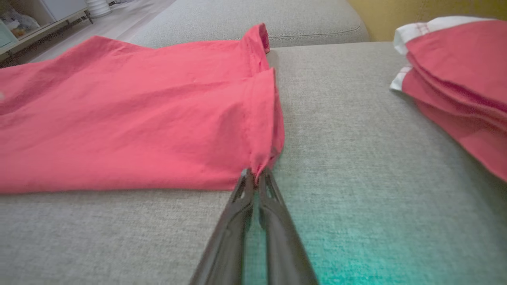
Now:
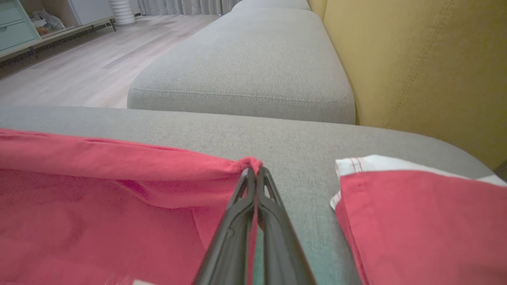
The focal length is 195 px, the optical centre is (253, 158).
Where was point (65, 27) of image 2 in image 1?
[40, 26]
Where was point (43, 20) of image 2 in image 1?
[16, 21]
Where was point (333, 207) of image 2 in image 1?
[398, 88]
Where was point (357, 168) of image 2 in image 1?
[423, 30]
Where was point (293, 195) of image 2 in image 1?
[346, 88]
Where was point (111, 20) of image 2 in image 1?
[86, 12]
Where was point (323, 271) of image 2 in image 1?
[408, 140]
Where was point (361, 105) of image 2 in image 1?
[375, 34]
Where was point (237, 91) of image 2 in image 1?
[242, 34]
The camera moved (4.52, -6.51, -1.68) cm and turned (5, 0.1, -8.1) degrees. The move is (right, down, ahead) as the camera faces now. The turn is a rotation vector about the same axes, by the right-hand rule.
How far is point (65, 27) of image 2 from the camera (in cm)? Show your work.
Match in image 1: (40, 26)
Lens distortion: too large to triangulate
Estimated depth ~ 187.7 cm
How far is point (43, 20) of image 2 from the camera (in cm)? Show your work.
Match in image 1: (16, 21)
Lens distortion: too large to triangulate
Estimated depth ~ 168.0 cm
